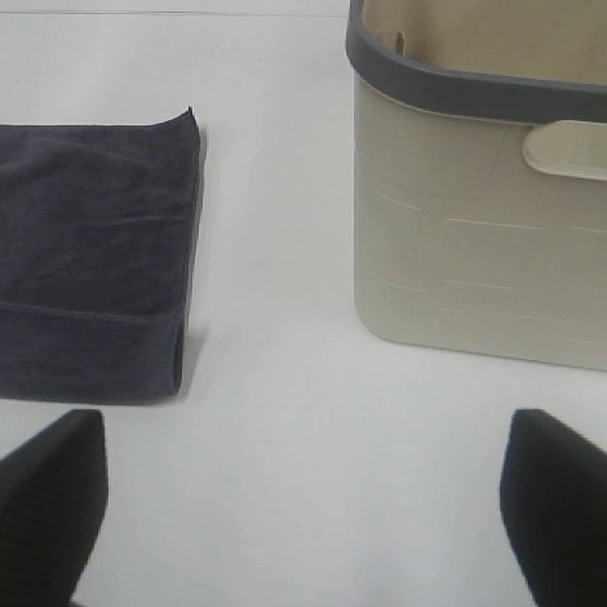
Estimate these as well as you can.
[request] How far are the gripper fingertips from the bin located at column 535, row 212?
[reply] about 21.6 centimetres
